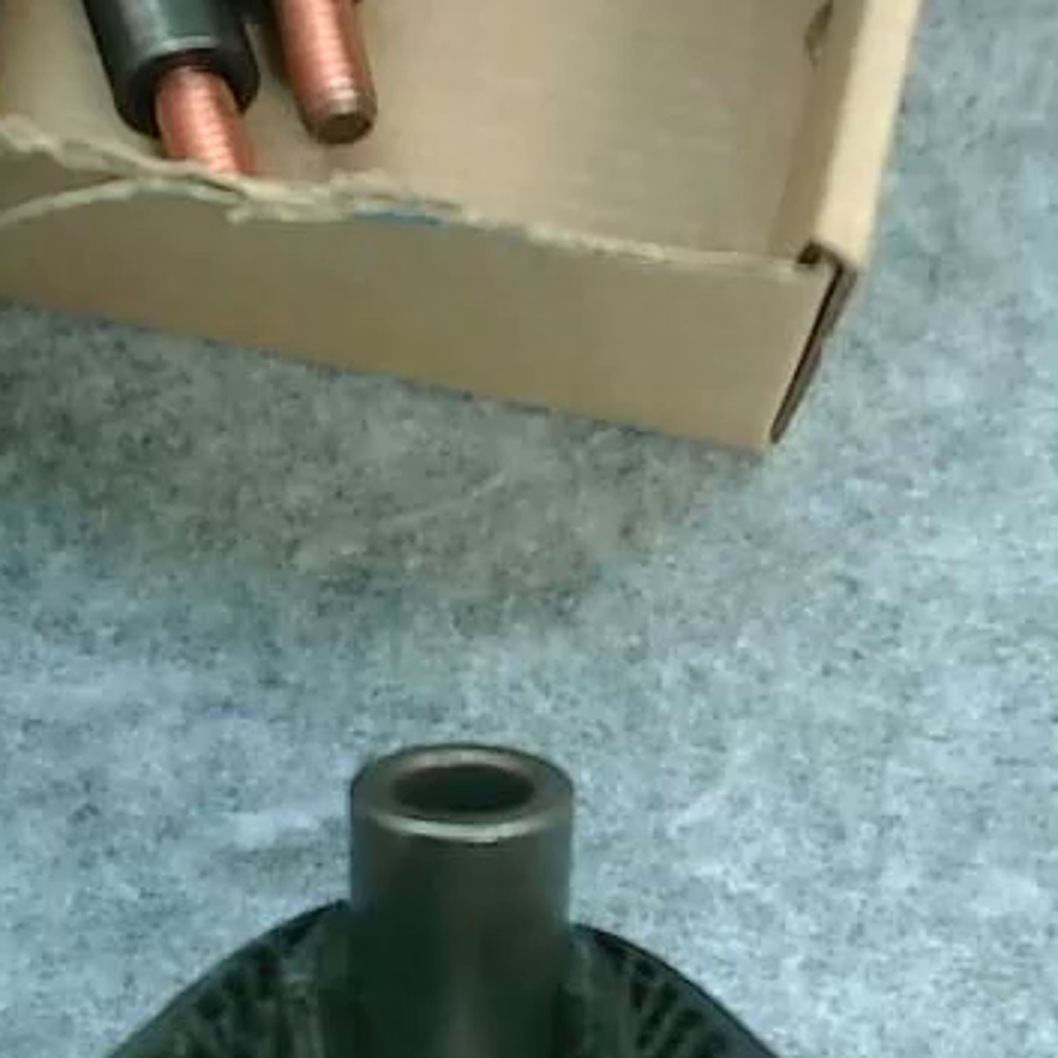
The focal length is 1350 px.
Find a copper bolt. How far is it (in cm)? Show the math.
Location: (328, 64)
Endpoints: (285, 65), (364, 47)
Size in pixels = sqrt((364 - 285)^2 + (65 - 47)^2) = 81 px
Real size: about 1.0 cm
Depth = focal length * real size / size in pixels = 1350 * 1.0 / 81 = 16.7 cm
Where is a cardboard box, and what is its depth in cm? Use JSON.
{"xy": [606, 202], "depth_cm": 17.4}
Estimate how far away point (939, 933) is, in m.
0.16
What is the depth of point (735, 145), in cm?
17.4
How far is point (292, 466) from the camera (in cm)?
17.3
